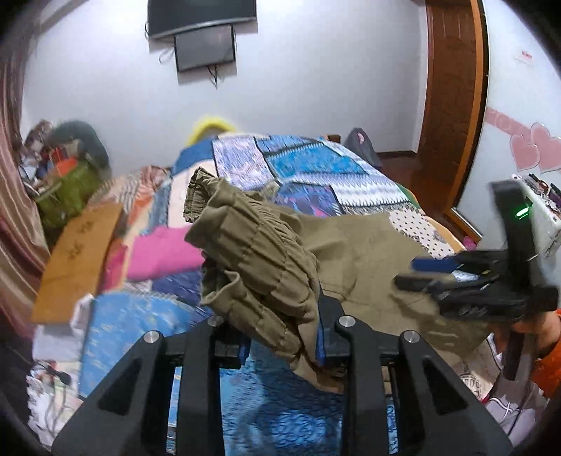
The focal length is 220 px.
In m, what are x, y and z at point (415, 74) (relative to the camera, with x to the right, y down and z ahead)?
(1.385, -1.573, 1.489)

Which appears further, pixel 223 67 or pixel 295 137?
pixel 223 67

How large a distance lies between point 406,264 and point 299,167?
0.454 m

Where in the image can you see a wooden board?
(80, 259)

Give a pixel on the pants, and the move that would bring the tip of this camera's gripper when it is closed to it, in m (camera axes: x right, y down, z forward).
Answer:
(378, 259), offset (0.109, 0.003, 0.092)

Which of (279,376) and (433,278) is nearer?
(433,278)

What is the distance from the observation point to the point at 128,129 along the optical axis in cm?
117.5

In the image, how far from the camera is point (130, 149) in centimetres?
126.3

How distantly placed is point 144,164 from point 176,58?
0.838 m

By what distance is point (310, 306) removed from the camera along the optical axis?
3.55 inches

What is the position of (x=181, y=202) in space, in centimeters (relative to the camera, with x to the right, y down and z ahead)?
(-29.3, -6.9, 58.0)

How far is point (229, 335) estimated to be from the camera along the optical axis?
0.076 m

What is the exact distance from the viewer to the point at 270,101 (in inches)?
55.82

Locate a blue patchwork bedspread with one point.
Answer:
(308,168)

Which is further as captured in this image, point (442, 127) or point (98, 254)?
point (442, 127)

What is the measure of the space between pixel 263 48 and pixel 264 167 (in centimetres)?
115.9

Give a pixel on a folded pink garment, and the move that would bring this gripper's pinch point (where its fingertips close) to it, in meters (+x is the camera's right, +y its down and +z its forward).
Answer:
(165,248), offset (-0.241, 0.012, 0.269)

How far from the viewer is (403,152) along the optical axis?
2.078 m

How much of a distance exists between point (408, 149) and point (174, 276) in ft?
8.543

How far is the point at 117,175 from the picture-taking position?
133.6cm

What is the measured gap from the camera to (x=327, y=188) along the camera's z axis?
0.504 metres
